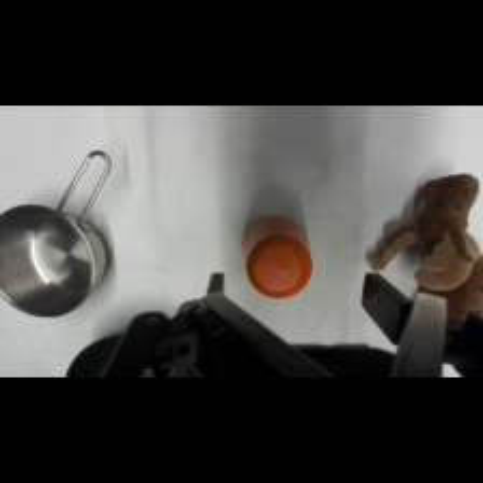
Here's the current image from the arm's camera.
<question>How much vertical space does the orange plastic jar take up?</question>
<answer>about 8.4cm</answer>
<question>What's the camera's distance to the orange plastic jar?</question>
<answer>about 24.3cm</answer>
